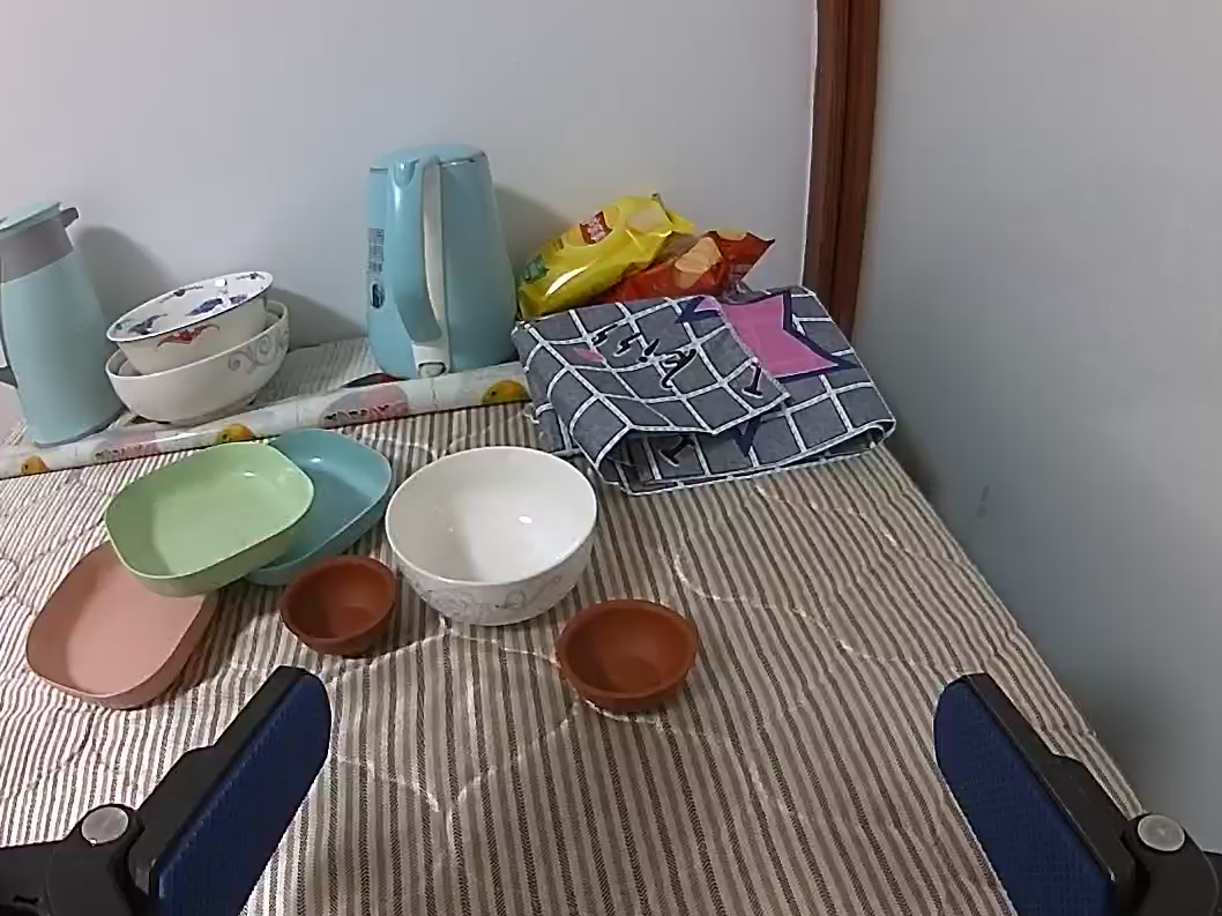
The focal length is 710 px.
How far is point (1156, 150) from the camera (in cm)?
33.3
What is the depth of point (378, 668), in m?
0.377
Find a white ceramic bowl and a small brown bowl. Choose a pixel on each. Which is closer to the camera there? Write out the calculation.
White ceramic bowl: at (493, 526), depth ≈ 44.5 cm
Small brown bowl: at (621, 652), depth ≈ 37.9 cm
Comparison: 37.9 < 44.5
Closer: small brown bowl
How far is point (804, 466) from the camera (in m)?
0.533
